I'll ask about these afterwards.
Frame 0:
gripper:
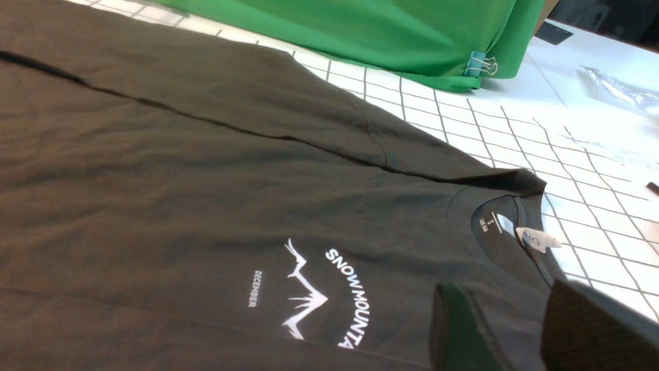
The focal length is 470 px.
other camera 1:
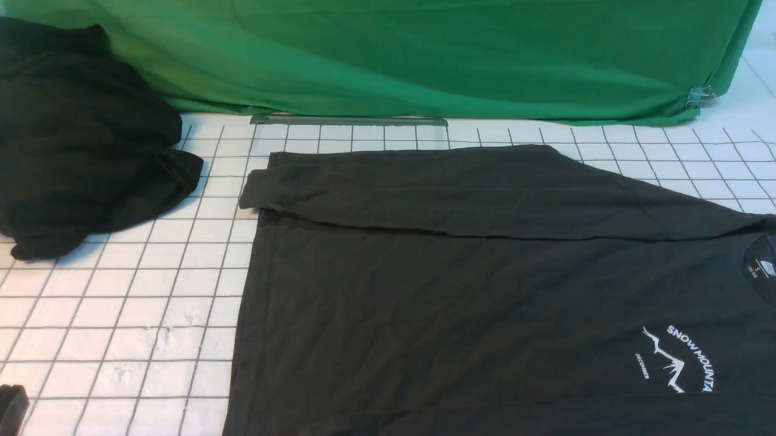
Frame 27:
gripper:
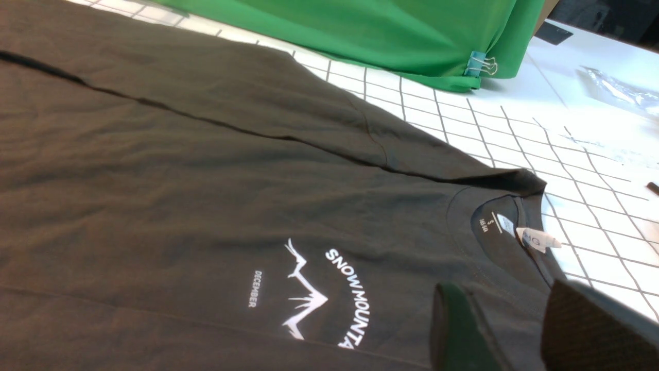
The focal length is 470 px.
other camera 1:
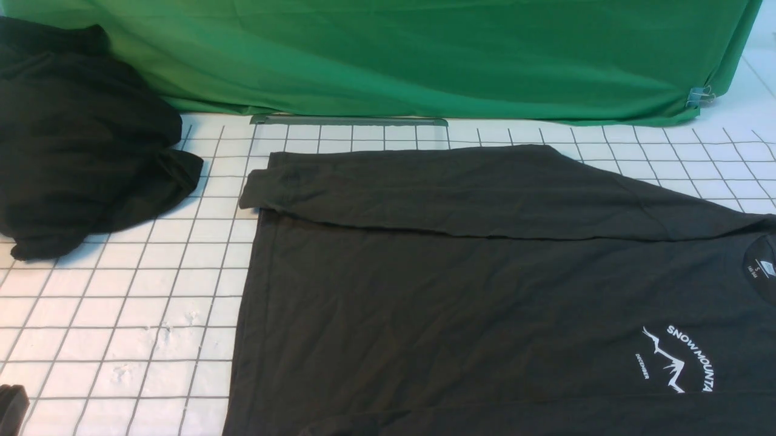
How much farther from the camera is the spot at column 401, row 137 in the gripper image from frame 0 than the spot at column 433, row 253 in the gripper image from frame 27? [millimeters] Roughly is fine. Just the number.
132
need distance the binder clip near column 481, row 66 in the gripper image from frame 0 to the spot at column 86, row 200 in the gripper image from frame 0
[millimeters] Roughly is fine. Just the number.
544
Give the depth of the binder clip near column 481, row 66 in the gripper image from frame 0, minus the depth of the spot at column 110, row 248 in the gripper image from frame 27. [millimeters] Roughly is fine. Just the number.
379
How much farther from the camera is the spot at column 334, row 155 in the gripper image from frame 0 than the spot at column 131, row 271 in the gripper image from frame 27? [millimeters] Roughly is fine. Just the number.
176
